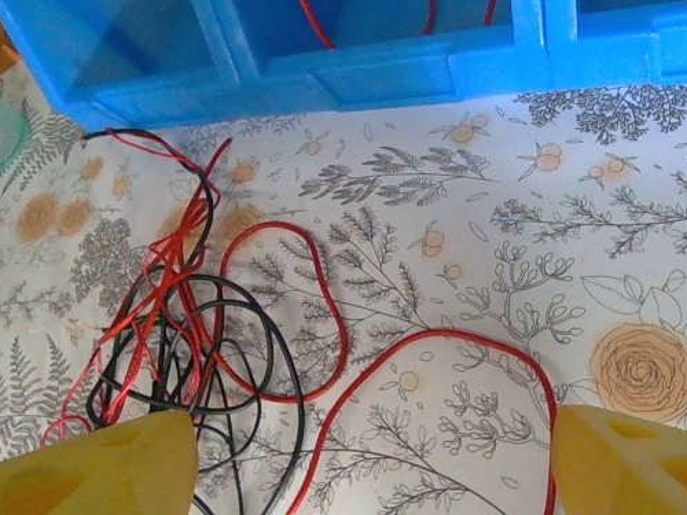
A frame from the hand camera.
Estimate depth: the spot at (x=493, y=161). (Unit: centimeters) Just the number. 26.5
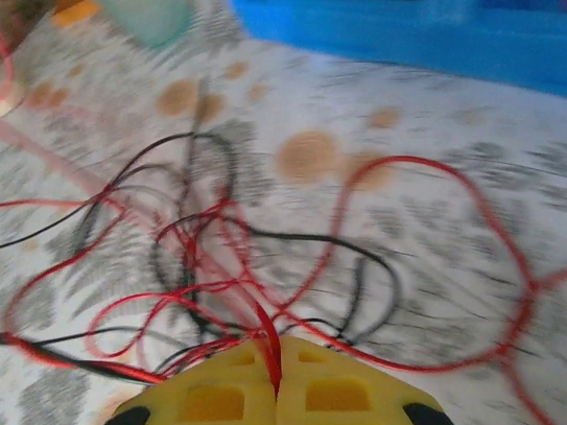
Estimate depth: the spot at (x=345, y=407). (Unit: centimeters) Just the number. 7.4
